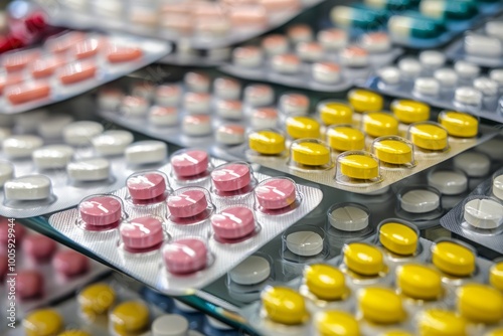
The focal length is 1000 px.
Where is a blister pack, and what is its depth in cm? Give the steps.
Pixel: (186, 219)
Edges: (59, 231), (321, 197)
Size in pixels = √((321 - 59)² + (231 - 197)²) = 264 px
Actual size ≈ 6.2 cm
Distance from the camera = focal length × actual size / size in pixels = 1000 × 6.2 / 264 = 23.5 cm
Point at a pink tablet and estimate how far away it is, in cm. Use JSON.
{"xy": [233, 222], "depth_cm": 22.8}
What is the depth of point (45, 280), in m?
0.318
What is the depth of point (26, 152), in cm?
28.4
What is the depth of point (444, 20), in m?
0.324
